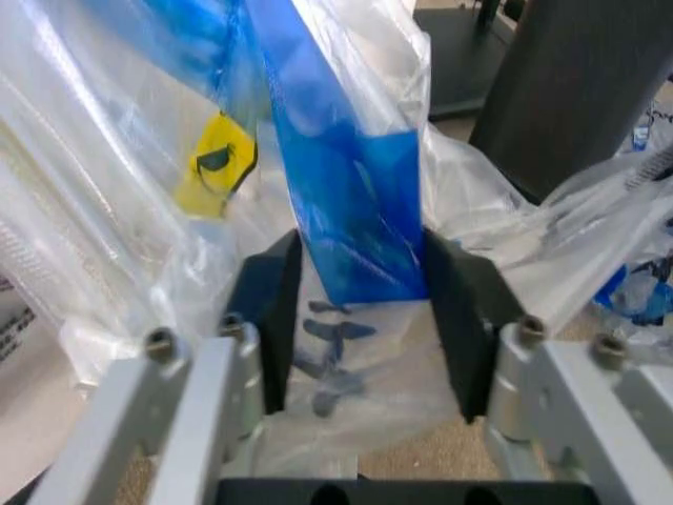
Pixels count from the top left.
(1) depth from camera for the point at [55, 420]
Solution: 34.0 centimeters.
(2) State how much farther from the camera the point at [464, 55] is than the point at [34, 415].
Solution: 73.6 centimeters.
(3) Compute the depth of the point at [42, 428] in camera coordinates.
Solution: 33.3 centimeters.
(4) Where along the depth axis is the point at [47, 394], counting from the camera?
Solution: 31.8 centimeters.
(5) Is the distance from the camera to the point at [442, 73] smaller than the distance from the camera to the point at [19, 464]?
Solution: No.
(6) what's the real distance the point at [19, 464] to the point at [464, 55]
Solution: 118.4 centimeters.
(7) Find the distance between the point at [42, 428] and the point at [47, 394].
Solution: 3.8 centimeters.
